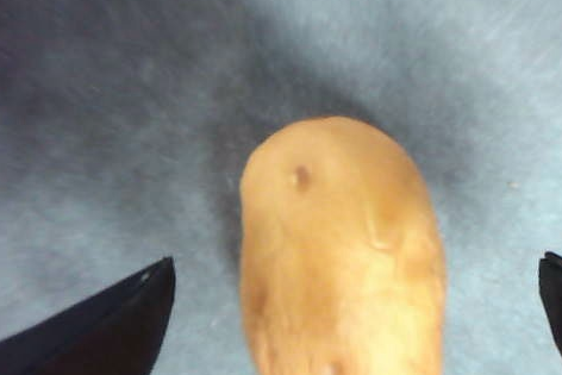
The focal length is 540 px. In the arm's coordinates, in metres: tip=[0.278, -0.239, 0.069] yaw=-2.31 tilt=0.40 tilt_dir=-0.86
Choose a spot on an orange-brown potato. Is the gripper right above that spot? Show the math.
Orange-brown potato: at (341, 276)
Where the gripper would land: (358, 272)
Error right in the picture: about -0.005 m
Error up in the picture: about 0.000 m
Picture right, in the arm's axes = (cos(yaw), sin(yaw)) = (cos(-2.31), sin(-2.31)) = (-0.674, -0.739)
Picture up, in the arm's axes = (-sin(yaw), cos(yaw)) = (0.739, -0.674)
Move = error right * picture right + error up * picture up = -0.005 * (-0.674, -0.739) + 0.000 * (0.739, -0.674) = (0.003, 0.004) m
Goal = tip + move = (0.278, -0.239) + (0.003, 0.004) = (0.281, -0.235) m
Length of the move = sqrt(0.003^2 + 0.004^2) = 0.005 m
Lined up (within 0.02 m)? 0.005 < 0.02, so yes
